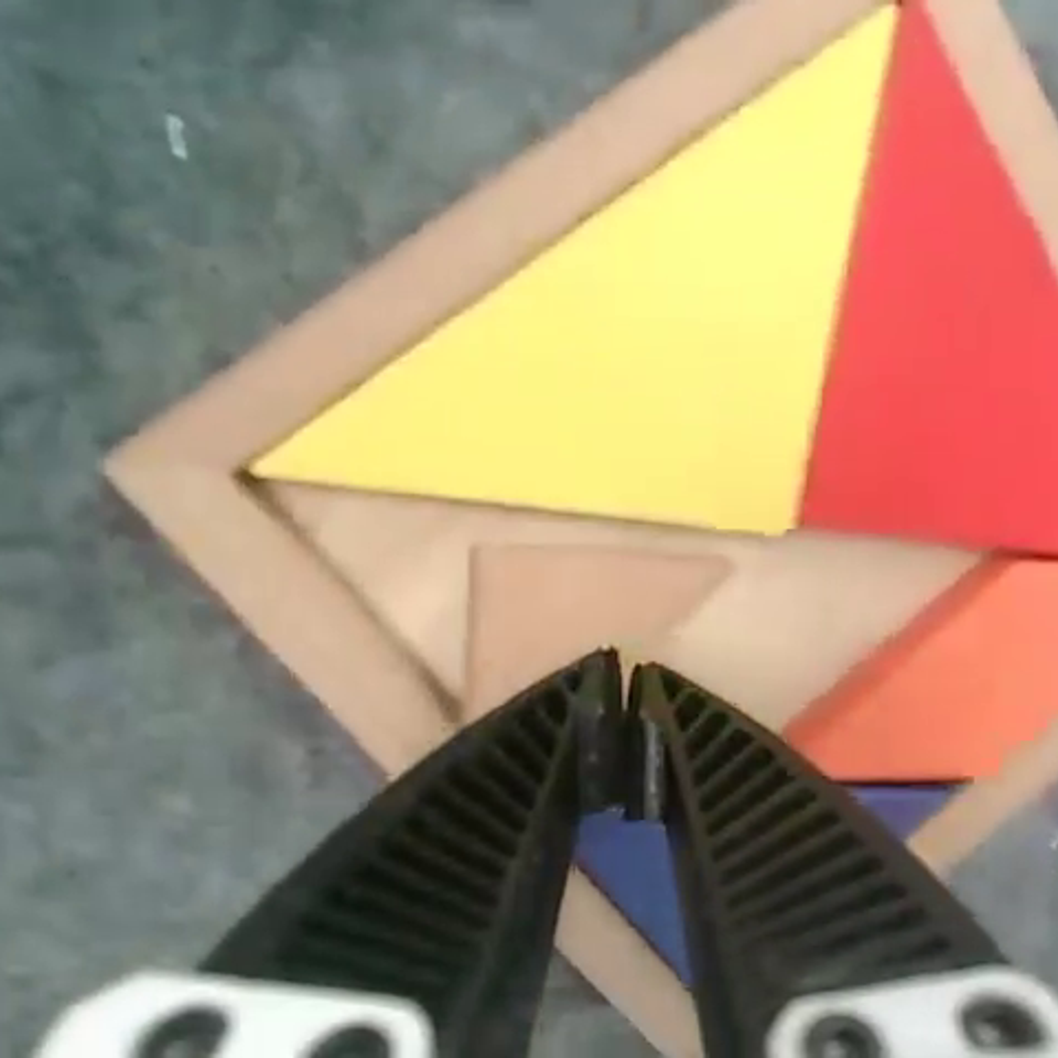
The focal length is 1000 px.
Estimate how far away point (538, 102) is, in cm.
13.1
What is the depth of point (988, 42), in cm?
13.6
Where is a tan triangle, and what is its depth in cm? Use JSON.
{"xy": [545, 605], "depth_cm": 14.1}
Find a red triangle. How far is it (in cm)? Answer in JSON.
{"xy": [977, 428], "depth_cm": 14.7}
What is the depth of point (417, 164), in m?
0.13
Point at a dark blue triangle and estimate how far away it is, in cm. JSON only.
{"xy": [624, 858], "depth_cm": 14.8}
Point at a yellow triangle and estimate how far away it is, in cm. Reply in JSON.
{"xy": [633, 375], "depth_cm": 13.1}
